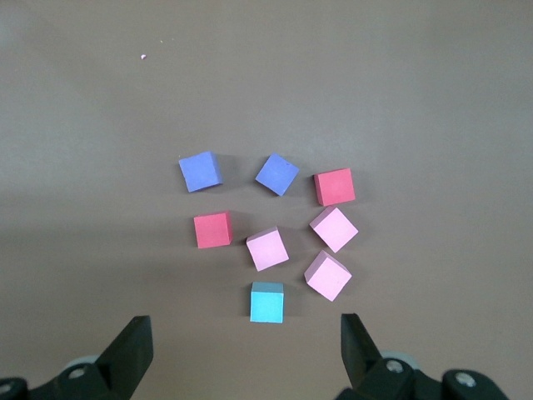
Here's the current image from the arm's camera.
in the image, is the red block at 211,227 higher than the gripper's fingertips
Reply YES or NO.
YES.
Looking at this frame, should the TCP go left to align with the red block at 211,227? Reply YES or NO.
YES
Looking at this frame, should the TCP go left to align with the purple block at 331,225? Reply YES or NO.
NO
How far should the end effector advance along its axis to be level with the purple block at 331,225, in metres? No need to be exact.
Around 0.43 metres forward.
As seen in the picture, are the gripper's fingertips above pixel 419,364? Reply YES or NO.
YES.
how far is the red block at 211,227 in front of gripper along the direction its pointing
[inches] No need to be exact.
Still 17 inches.
